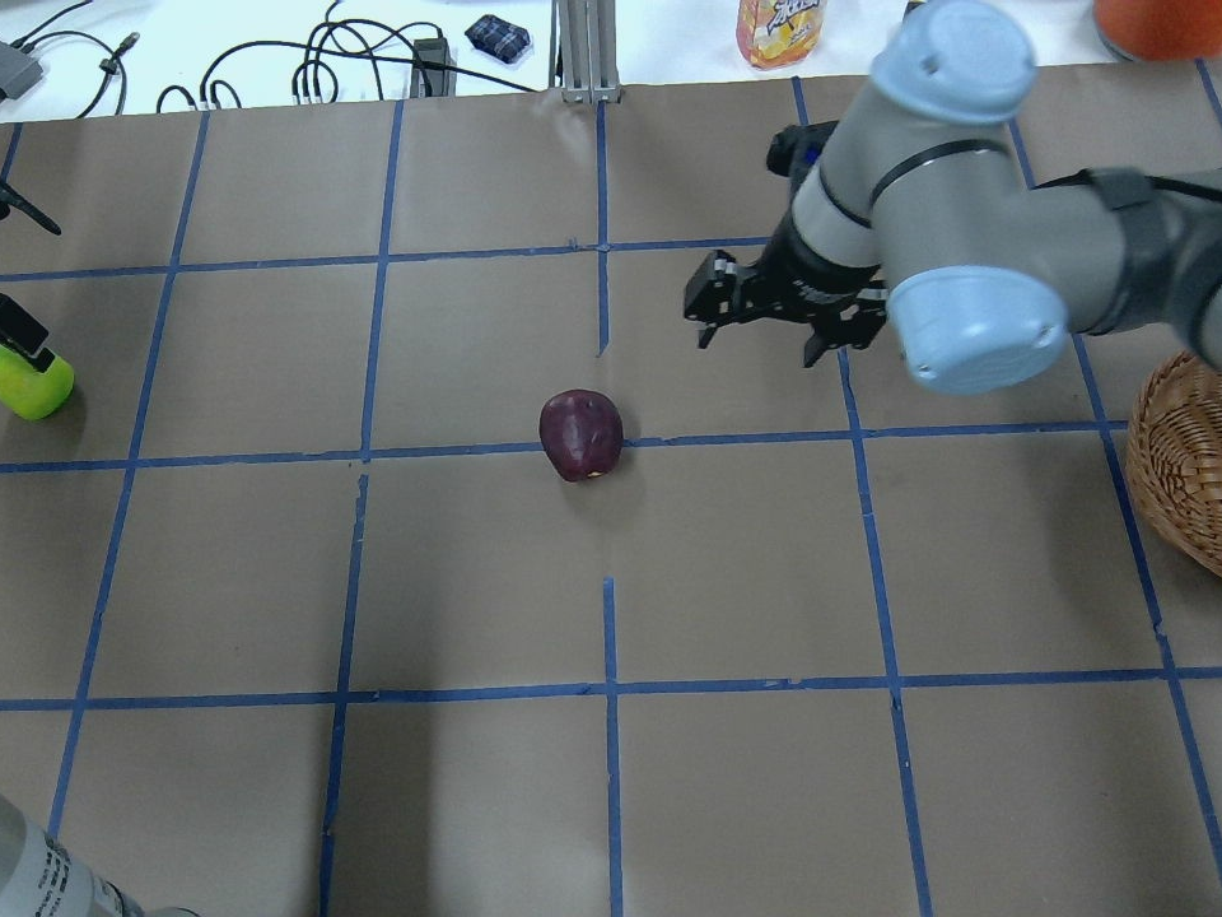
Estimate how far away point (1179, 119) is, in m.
1.005
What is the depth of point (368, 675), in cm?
80.4
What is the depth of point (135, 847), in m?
0.752
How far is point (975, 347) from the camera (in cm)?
42.3
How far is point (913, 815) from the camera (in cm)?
73.3
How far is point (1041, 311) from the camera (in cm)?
41.9
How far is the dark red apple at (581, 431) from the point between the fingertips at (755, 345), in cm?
17.8
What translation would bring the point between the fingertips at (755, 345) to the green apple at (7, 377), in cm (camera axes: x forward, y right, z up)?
12.4, -70.6, -1.5
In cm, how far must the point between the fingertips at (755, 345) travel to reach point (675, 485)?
17.9
